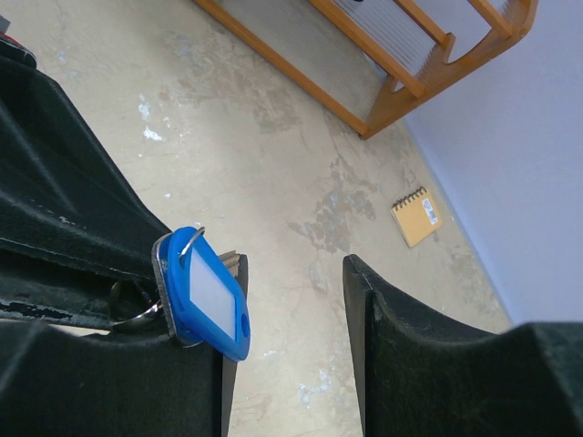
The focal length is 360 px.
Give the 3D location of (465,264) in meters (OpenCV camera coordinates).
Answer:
(0.341, 0.084, 0.721)

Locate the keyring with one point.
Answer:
(138, 312)

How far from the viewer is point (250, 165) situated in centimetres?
54.6

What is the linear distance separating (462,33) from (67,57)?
0.596 metres

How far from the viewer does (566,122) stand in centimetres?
54.5

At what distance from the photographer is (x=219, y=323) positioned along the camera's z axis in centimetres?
9.4

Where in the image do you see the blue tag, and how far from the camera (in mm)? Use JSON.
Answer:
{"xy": [207, 295], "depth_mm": 91}

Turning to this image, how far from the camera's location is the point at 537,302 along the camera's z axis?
2.339ft

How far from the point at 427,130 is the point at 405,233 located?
0.761 feet

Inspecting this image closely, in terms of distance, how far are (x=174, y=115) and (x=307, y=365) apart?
1.348ft

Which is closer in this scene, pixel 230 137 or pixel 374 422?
pixel 374 422

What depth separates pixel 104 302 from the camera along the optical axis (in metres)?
0.085

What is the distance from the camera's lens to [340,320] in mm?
565

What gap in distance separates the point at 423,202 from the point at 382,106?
7.74 inches

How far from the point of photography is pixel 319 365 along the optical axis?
53.4cm

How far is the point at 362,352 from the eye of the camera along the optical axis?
10.7 centimetres

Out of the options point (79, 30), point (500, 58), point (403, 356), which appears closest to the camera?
point (403, 356)

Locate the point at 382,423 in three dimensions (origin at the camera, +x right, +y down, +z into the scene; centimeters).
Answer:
(2.0, 4.8, 8.4)

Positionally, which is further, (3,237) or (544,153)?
(544,153)
